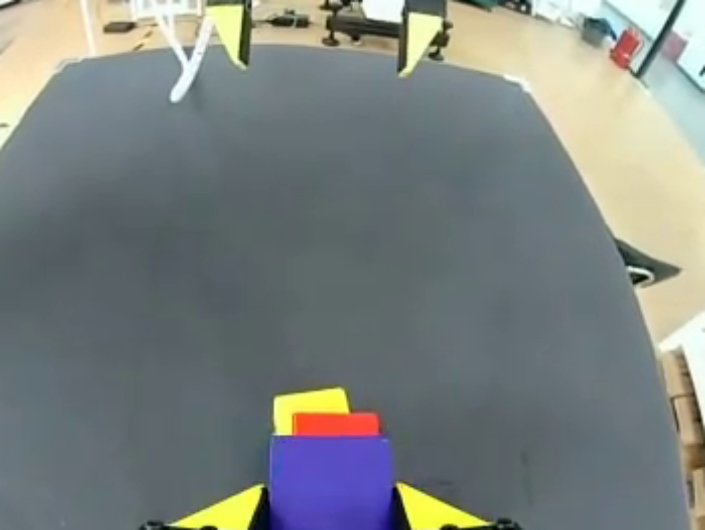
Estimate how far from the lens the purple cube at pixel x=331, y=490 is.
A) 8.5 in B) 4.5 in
B)
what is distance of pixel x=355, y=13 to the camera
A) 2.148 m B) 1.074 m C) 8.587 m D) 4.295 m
A)
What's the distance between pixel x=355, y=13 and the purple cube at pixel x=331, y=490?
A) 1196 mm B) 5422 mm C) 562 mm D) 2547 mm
D)
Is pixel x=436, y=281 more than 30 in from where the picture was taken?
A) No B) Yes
A)
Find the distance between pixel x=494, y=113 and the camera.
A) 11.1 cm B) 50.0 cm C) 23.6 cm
B)
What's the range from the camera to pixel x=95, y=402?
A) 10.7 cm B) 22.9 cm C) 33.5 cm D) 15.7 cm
B)
